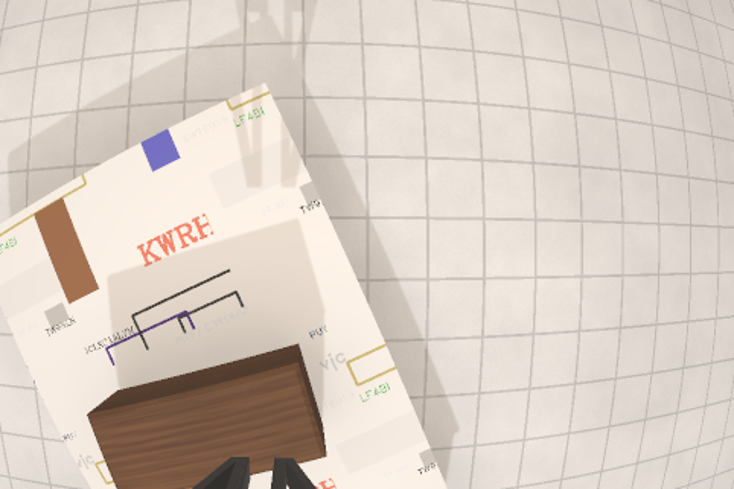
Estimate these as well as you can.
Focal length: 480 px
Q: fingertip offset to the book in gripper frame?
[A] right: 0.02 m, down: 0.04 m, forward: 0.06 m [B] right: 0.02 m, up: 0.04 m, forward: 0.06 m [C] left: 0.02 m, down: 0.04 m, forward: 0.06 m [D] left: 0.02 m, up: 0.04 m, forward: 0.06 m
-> D
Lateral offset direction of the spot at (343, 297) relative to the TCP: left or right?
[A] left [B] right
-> B
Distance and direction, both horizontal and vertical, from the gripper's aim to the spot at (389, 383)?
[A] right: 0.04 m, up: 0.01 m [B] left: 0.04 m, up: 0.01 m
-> A
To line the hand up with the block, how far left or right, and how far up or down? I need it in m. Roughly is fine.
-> Left: 0.02 m, up: 0.00 m
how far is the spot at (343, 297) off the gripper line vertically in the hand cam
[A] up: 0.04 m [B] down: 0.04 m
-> A
